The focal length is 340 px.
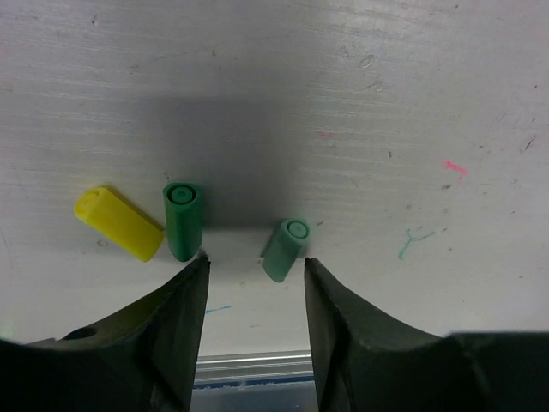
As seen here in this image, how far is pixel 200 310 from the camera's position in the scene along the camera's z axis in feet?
0.420

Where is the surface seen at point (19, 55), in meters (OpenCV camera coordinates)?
(-0.059, -0.035, 0.075)

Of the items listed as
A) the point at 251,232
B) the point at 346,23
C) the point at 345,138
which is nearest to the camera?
the point at 346,23

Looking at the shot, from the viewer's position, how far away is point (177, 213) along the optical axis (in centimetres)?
10.8

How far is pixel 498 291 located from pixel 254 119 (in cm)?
20.8

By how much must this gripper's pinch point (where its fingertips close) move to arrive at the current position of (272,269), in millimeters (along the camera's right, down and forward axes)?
(5, 3, 2)

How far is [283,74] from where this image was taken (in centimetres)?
8.6

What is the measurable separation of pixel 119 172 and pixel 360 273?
0.406 ft

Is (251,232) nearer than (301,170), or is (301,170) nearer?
(301,170)

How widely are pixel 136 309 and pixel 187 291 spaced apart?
0.067ft

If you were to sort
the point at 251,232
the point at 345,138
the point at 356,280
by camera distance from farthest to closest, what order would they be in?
the point at 356,280 → the point at 251,232 → the point at 345,138

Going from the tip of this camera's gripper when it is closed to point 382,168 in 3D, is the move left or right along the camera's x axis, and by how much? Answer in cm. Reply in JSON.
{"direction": "right", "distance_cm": 4.4}

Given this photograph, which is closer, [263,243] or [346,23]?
[346,23]

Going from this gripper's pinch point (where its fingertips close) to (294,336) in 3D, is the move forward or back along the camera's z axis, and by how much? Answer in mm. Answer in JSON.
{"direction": "forward", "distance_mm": 87}

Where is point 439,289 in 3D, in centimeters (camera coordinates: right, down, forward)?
(9.7, 4.9, 20.2)

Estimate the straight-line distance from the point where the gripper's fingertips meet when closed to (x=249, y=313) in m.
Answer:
0.062

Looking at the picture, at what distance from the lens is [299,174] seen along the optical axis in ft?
0.375

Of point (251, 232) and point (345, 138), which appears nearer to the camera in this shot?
point (345, 138)

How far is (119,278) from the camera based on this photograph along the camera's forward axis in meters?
0.152

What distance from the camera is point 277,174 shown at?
0.113 m

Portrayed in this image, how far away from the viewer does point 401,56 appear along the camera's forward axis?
8.6 centimetres

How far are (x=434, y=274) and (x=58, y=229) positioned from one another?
7.14 inches

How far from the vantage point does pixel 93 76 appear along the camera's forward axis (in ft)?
0.265

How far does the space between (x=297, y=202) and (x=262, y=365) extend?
195 mm

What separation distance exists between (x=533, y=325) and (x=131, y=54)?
1.166ft

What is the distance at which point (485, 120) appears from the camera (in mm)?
105

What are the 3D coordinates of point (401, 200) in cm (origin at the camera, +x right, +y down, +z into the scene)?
(4.8, -0.3, 13.1)
